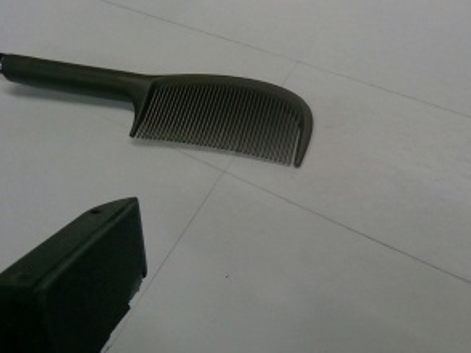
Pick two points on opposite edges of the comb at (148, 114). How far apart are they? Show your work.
Physical size ~ 4.1 cm
Opposite edges: (144, 138), (155, 76)
Size in pixels = sqrt((155 - 144)**2 + (138 - 76)**2) = 63 px
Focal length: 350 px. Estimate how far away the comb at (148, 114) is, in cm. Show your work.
Distance = focal length * physical size / size in pixels = 350 * 4.1 / 63 = 22.8 cm
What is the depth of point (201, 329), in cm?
16.6
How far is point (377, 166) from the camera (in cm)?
19.4
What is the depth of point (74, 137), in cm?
22.3
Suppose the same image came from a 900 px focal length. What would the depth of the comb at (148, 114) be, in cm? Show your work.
Distance = focal length * physical size / size in pixels = 900 * 4.1 / 63 = 58.6 cm
